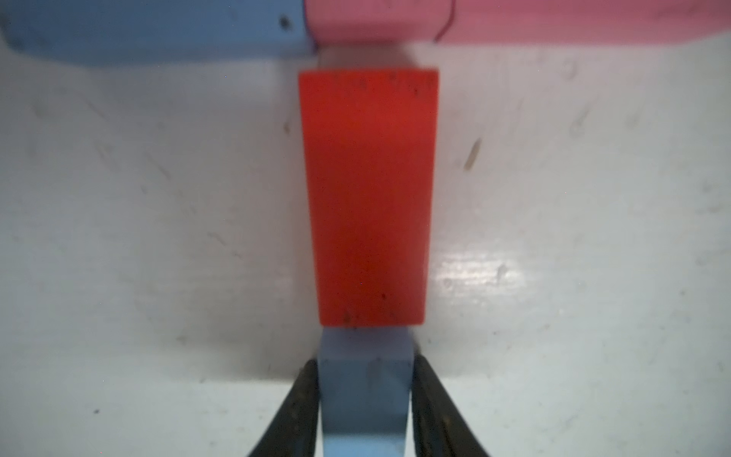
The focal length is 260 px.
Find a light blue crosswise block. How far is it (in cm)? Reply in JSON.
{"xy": [371, 406], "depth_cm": 7.8}
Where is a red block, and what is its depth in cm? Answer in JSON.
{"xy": [354, 206], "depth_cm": 5.7}
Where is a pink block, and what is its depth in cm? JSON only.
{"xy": [486, 21], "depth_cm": 5.1}
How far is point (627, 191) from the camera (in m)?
0.068
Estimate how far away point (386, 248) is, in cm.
6.0
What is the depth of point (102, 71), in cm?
6.0
